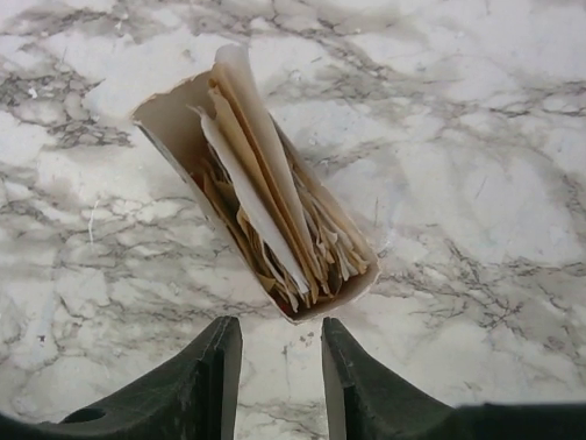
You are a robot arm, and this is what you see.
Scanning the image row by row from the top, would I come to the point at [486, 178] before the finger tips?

Yes.

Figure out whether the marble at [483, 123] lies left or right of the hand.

Right, I think.

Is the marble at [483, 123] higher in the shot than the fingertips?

Yes.

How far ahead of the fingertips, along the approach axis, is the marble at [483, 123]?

The marble at [483, 123]: 233 millimeters.

